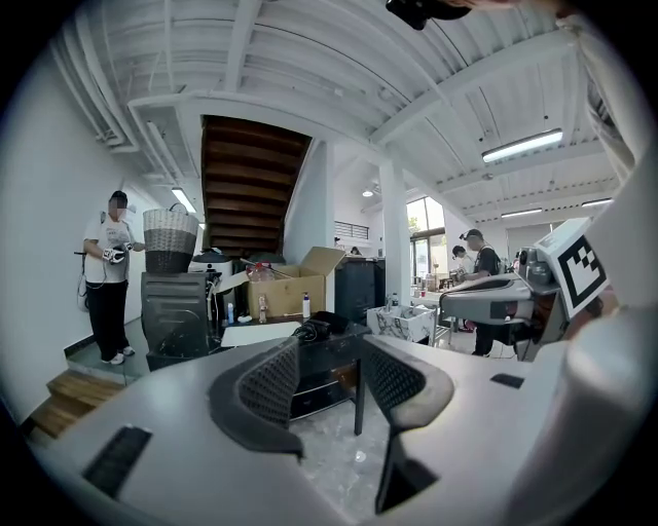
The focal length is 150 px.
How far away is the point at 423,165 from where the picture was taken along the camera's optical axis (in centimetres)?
217.6

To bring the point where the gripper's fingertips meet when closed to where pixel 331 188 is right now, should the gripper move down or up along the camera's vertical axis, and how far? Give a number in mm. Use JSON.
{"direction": "up", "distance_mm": 829}

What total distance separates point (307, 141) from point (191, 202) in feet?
8.679

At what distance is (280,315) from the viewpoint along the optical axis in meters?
1.029

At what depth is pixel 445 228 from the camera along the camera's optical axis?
160.83 inches

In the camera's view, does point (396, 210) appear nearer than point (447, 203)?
Yes

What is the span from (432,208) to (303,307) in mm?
5189

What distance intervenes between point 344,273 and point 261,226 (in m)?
1.703

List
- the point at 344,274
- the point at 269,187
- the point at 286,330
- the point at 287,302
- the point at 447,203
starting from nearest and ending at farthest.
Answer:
the point at 286,330 < the point at 287,302 < the point at 344,274 < the point at 269,187 < the point at 447,203

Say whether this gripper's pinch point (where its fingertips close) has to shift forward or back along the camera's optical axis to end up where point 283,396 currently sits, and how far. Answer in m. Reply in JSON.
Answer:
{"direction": "back", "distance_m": 0.039}

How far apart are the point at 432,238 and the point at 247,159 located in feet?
16.985

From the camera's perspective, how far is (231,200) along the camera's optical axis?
1.994 meters

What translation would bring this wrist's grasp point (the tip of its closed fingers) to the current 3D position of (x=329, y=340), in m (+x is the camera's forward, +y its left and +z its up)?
(0.549, 0.009, -0.301)

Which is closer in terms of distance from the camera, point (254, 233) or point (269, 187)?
point (269, 187)

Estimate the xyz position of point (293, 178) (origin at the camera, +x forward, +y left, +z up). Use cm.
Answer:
(199.3, 50.6, 118.1)

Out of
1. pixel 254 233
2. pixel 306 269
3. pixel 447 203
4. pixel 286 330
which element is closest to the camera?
pixel 286 330

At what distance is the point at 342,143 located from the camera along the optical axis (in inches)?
61.16

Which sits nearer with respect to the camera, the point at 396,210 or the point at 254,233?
the point at 396,210

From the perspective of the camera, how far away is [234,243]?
2549mm

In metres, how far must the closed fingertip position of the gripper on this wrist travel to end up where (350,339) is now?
0.691

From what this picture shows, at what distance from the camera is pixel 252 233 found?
2539mm

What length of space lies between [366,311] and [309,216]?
1330 mm

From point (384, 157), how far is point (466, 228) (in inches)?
155.71

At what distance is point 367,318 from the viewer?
4.569 feet

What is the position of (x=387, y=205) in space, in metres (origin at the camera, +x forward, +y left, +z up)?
(1.861, -0.734, 0.724)

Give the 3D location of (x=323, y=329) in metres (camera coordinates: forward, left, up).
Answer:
(0.676, 0.029, -0.306)

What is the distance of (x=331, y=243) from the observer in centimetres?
150.8
